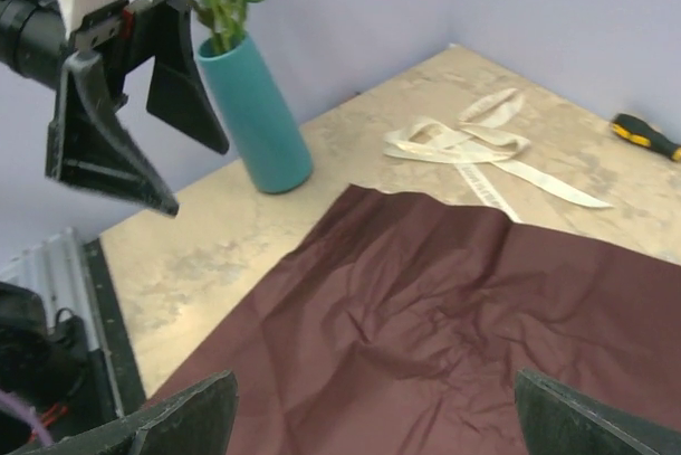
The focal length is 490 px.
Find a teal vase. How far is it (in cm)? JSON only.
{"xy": [260, 124], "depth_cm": 64.1}
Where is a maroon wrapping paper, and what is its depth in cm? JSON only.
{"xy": [428, 297], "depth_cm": 54.7}
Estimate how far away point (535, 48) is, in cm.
74.5
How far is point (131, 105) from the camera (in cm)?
70.1
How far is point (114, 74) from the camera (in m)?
0.357
